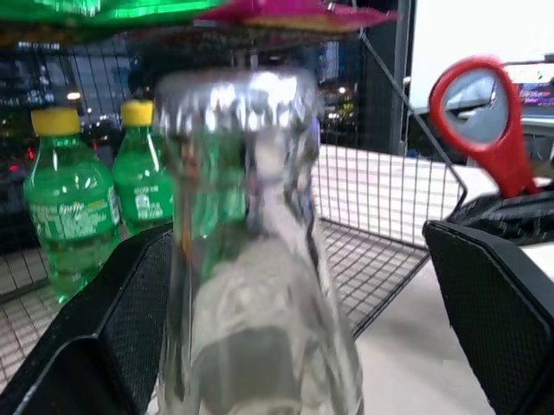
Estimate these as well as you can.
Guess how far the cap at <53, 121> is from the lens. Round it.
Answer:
24 cm.
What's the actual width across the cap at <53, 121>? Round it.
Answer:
2 cm.
